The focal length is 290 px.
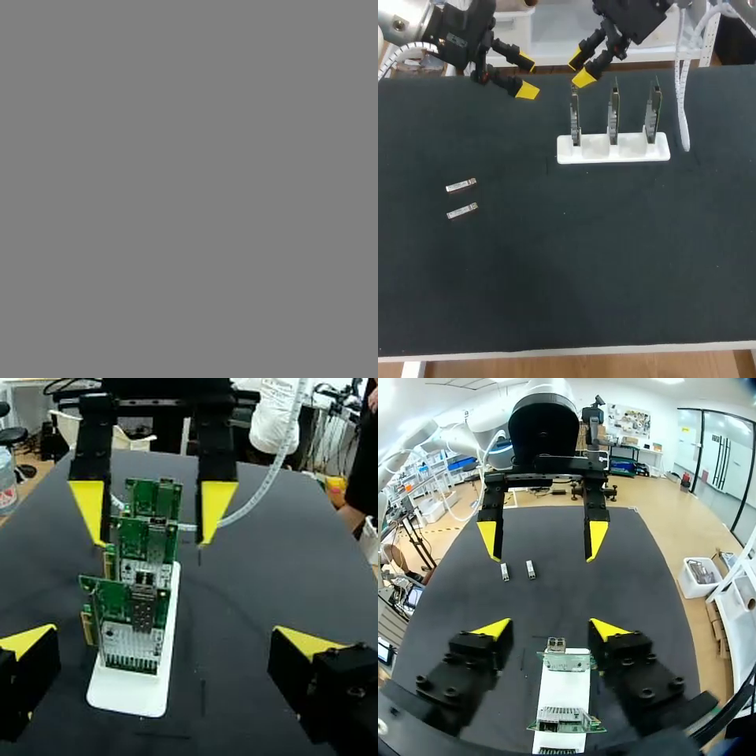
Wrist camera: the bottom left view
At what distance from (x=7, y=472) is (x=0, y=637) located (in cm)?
163.2

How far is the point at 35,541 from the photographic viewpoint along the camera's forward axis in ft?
1.392

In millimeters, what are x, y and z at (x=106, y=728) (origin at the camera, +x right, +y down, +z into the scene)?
(-76, 163, 249)

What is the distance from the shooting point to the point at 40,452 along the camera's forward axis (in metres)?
2.346

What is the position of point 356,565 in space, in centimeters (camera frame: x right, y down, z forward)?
(31.8, 0.7, 49.1)

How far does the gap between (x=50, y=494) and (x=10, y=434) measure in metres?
1.847

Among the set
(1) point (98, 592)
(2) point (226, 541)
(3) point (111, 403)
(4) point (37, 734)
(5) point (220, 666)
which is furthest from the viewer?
(2) point (226, 541)

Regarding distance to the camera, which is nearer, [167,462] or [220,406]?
[220,406]

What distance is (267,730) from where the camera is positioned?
10.58 inches

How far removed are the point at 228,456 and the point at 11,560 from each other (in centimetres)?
36.5

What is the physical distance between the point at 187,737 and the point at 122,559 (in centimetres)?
19.0

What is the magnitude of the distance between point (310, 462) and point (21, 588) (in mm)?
2728

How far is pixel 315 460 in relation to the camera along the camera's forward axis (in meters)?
2.457

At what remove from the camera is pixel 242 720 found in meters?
0.276

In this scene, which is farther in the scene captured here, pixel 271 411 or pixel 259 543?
pixel 271 411

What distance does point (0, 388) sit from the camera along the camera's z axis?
72.98 inches

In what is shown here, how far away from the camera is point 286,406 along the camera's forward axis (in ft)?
5.940

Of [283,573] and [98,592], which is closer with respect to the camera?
[98,592]

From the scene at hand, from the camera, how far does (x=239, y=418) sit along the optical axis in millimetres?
2371

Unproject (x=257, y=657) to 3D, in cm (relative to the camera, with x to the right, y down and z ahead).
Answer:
(8.3, 11.1, 33.6)

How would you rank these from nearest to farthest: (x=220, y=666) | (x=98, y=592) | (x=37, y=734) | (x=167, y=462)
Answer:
(x=98, y=592) → (x=37, y=734) → (x=220, y=666) → (x=167, y=462)

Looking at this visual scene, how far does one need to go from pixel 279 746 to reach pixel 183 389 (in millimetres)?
332

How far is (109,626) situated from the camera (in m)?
0.221
